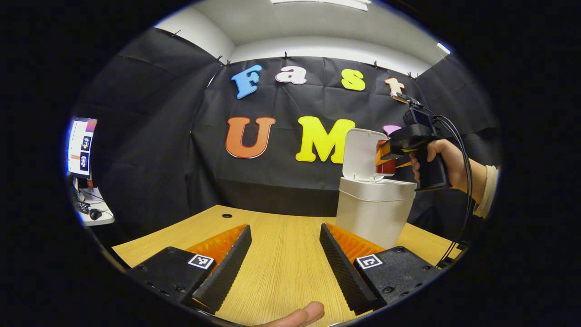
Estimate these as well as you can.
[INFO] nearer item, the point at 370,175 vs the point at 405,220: the point at 405,220
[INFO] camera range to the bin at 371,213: 25.5 cm
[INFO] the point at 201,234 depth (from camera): 37.9 cm
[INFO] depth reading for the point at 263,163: 75.9 cm
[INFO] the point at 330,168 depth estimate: 74.5 cm
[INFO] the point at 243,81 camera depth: 82.1 cm
